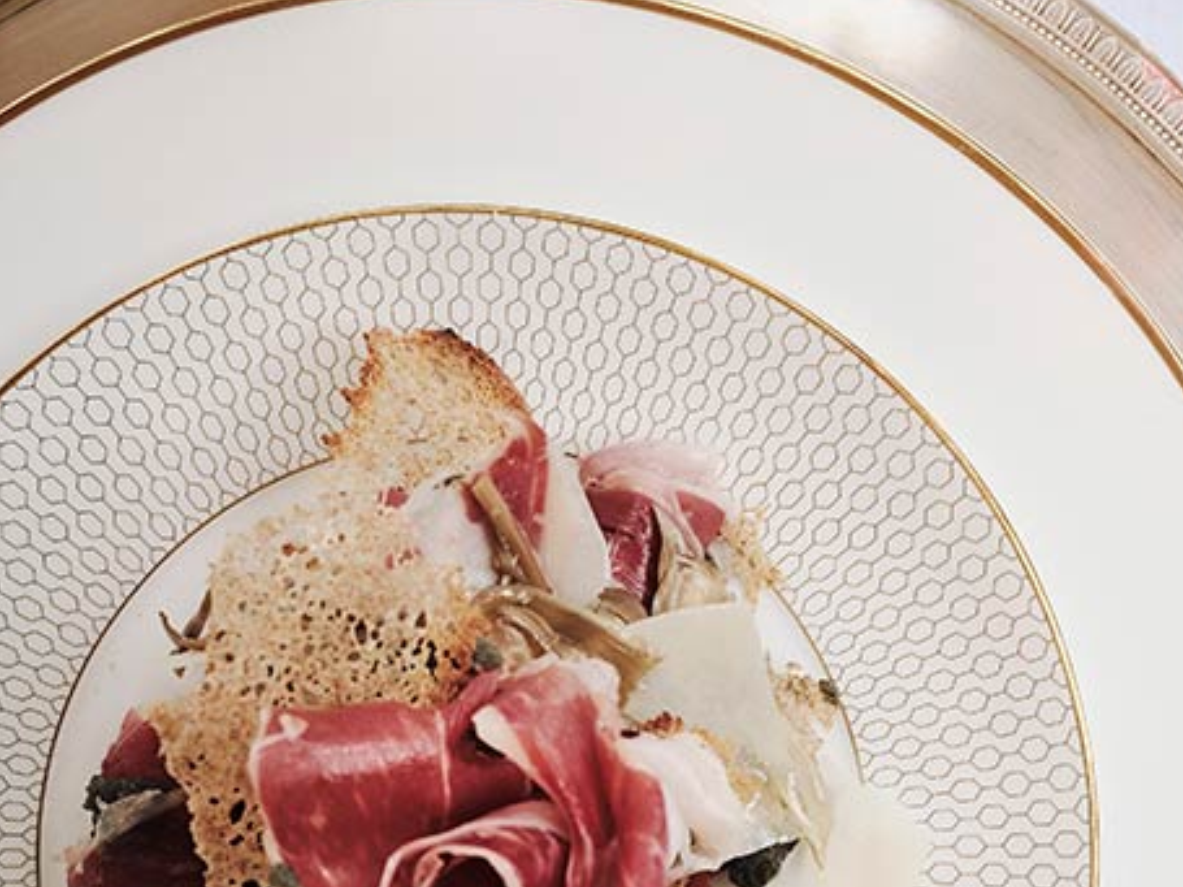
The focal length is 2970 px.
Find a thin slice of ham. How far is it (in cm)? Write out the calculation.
Location: (474, 831)
Opposite edges: (250, 773), (666, 877)
Apparent size = sqrt((666 - 250)^2 + (877 - 773)^2) = 429 px
Physical size: about 5.8 cm
Depth = focal length * physical size / apparent size = 2970 * 5.8 / 429 = 40.2 cm
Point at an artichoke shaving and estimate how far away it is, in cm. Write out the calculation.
Location: (565, 630)
Opposite edges: (482, 594), (651, 667)
Apparent size = sqrt((651 - 482)^2 + (667 - 594)^2) = 184 px
Physical size: about 2.7 cm
Depth = focal length * physical size / apparent size = 2970 * 2.7 / 184 = 43.6 cm
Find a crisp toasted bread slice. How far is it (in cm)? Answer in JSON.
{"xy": [334, 602], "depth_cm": 42.5}
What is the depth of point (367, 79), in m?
0.516
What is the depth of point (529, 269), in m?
0.509
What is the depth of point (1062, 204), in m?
0.517
